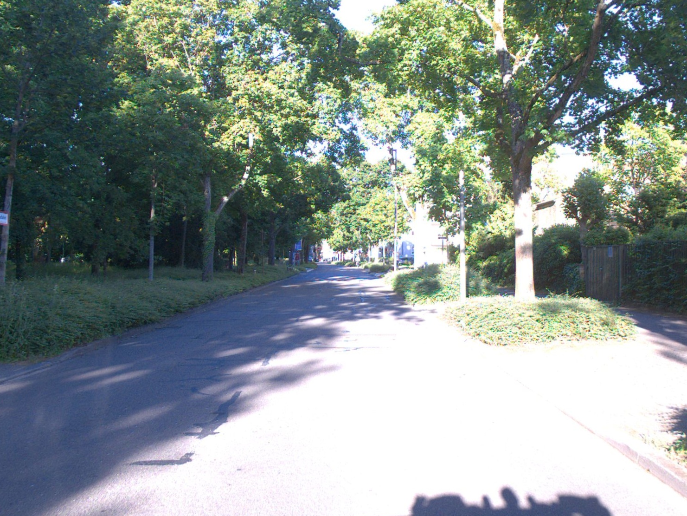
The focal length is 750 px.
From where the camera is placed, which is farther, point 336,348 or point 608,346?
point 336,348

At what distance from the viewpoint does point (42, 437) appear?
6.94 m

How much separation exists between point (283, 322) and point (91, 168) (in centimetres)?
1263

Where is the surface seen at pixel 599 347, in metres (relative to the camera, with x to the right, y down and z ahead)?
(4.19, 1.40, 12.13)

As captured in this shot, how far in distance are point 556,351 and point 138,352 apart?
23.5 ft

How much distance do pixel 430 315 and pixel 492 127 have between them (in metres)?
5.45

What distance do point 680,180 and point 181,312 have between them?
16.6 m

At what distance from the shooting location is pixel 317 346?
13.8 m

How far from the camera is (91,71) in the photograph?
54.4ft

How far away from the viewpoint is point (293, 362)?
11478 mm

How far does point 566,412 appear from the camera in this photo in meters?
7.79

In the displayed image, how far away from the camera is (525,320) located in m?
13.2

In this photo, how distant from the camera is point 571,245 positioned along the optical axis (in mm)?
26778

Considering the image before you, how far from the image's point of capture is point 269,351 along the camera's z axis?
42.1 feet

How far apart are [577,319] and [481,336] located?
1796 millimetres

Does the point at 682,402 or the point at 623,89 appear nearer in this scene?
the point at 682,402

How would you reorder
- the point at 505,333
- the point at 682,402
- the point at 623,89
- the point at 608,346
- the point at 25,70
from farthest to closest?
the point at 623,89 > the point at 25,70 > the point at 505,333 > the point at 608,346 > the point at 682,402

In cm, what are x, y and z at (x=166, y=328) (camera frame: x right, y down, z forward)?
(-422, 160, 1805)

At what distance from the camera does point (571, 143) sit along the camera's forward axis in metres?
14.6

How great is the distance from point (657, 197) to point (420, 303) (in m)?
8.95

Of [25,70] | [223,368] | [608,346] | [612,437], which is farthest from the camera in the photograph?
[25,70]

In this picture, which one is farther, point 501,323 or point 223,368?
point 501,323

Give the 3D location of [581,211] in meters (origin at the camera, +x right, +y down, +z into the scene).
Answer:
(7.96, -1.49, 24.72)
